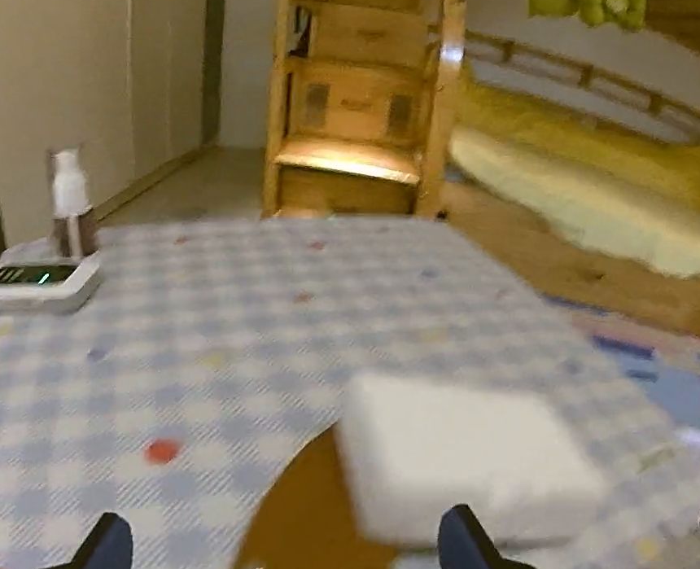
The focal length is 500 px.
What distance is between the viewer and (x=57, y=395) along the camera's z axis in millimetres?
219

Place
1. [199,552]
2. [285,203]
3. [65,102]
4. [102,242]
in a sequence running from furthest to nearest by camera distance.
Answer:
[285,203] → [65,102] → [102,242] → [199,552]

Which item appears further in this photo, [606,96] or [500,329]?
[606,96]

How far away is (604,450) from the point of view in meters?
0.24

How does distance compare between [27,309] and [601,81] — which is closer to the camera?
[27,309]

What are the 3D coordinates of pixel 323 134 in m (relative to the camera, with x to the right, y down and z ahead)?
(-0.078, -0.518, 1.674)

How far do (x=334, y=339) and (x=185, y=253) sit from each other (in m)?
0.16

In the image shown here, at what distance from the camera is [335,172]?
4.933 feet

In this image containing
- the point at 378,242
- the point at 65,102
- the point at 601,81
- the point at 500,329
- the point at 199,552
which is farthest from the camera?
the point at 601,81

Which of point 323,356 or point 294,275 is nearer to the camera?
point 323,356

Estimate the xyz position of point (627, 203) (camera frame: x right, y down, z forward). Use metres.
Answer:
(0.841, -0.287, 1.357)

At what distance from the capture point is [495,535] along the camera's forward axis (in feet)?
0.53

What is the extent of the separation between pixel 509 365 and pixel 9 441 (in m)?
0.28

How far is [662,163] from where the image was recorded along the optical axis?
2207mm

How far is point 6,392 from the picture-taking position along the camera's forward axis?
21.4 centimetres

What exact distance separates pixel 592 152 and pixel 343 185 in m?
1.37

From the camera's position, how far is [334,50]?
1.87m

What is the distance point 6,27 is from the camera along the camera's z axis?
904 mm

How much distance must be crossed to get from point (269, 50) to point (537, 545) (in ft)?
9.06

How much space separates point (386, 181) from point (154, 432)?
1363 millimetres

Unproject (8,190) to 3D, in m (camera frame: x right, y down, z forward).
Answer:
(-0.849, -0.292, 1.061)

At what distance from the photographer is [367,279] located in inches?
14.89

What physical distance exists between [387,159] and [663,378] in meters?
1.01
